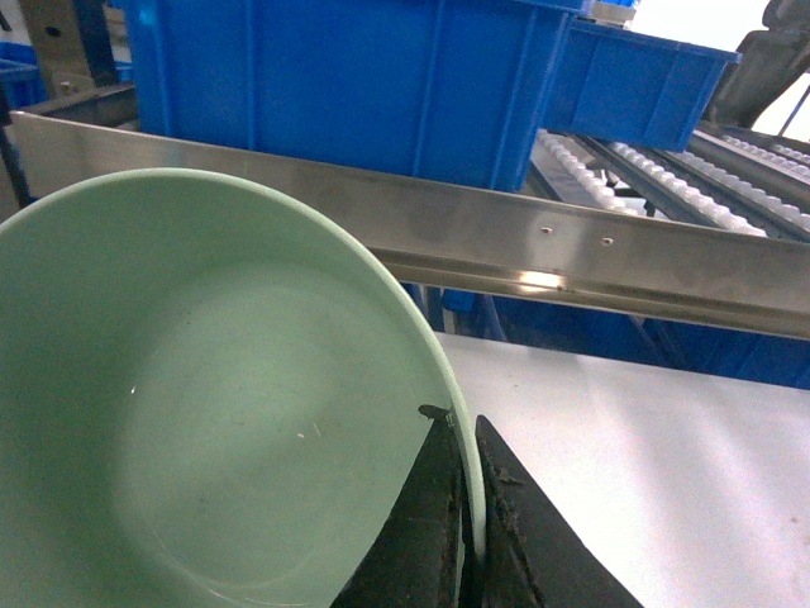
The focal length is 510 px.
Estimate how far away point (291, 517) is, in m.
0.126
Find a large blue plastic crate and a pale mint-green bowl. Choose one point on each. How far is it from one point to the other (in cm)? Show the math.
Large blue plastic crate: at (428, 89), depth ≈ 39.4 cm
Pale mint-green bowl: at (218, 367), depth ≈ 13.0 cm
Offset in the image plane ≈ 19.9 cm
Depth offset = 39.4 - 13.0 = 26.4 cm
Distance = sqrt(offset in the image plane^2 + depth offset^2) = sqrt(19.9^2 + 26.4^2) = 33.1 cm
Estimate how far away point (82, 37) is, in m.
0.482
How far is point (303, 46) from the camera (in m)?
0.383
